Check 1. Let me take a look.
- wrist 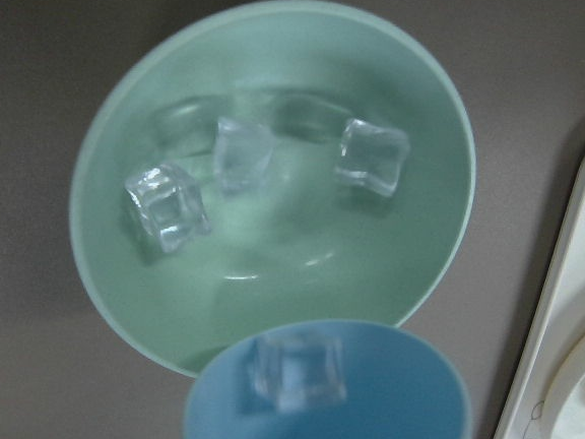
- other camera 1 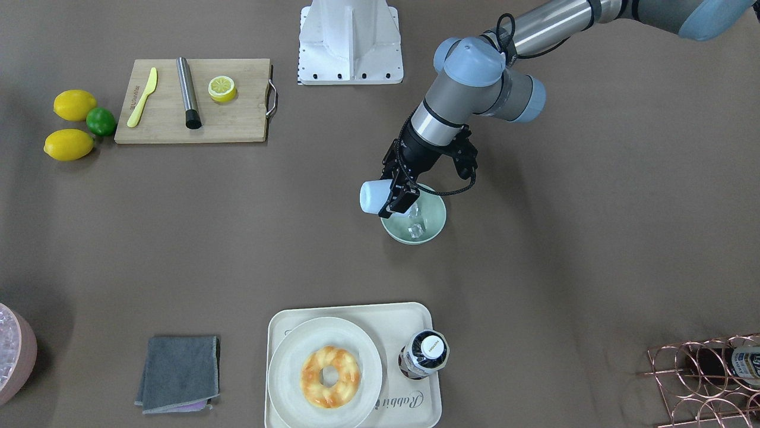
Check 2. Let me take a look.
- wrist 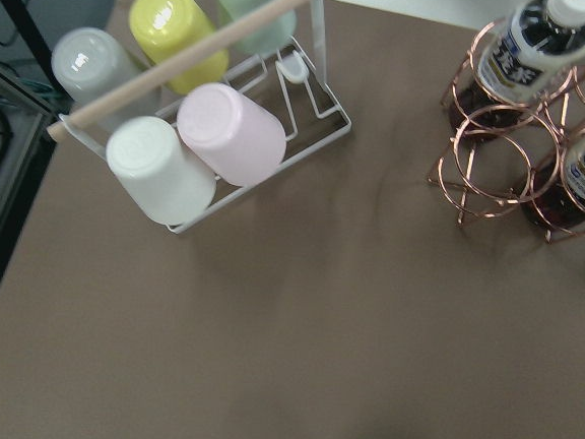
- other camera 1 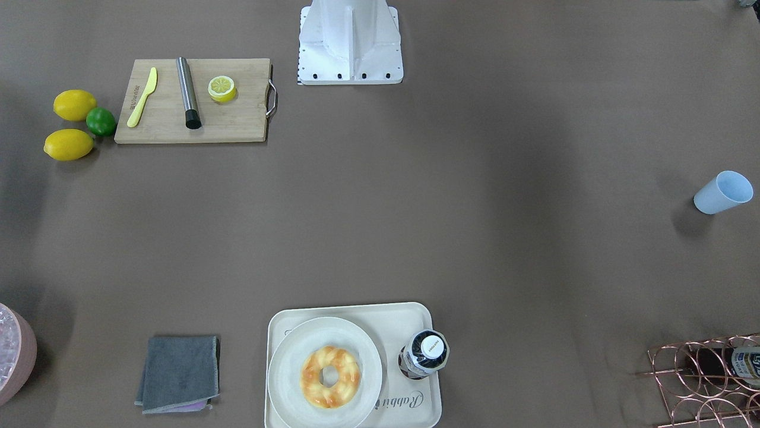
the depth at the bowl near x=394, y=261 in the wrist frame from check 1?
It's roughly 8.2in from the lens.
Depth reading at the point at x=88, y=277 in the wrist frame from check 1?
It's roughly 5.8in from the lens.
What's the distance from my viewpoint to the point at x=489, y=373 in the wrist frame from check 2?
18.8in.
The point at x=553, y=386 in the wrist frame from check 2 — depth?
18.3in, roughly.
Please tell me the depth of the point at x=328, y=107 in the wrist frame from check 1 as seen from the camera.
The point at x=328, y=107 in the wrist frame from check 1 sits about 7.5in away.
